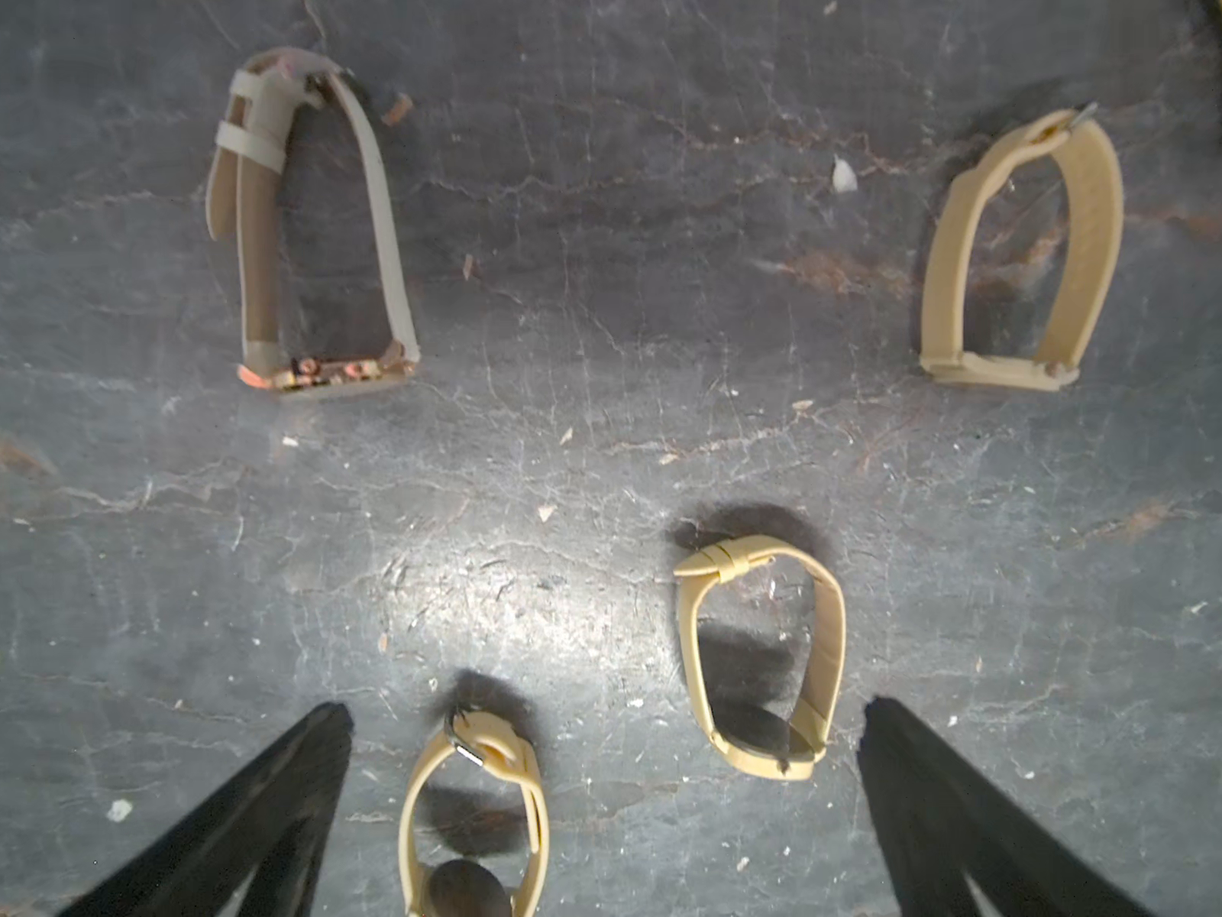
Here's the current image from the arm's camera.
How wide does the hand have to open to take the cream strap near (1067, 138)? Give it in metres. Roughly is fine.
Approximately 0.05 metres.
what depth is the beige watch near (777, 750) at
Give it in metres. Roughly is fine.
Somewhere near 0.17 metres.
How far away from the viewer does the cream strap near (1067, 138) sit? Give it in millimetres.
The cream strap near (1067, 138) sits about 141 millimetres away.
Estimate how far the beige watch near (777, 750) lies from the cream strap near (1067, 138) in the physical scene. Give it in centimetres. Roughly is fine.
About 19 centimetres apart.
